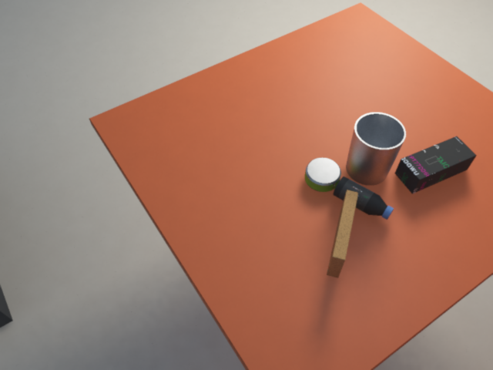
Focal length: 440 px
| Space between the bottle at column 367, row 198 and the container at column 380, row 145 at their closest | 0.027 meters |
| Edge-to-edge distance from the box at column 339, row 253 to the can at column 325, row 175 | 0.057 meters |
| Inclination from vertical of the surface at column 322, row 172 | 90° |
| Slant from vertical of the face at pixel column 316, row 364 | 90° |
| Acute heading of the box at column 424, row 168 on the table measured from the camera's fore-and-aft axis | 65° |
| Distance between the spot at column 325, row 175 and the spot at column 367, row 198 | 0.115 meters |
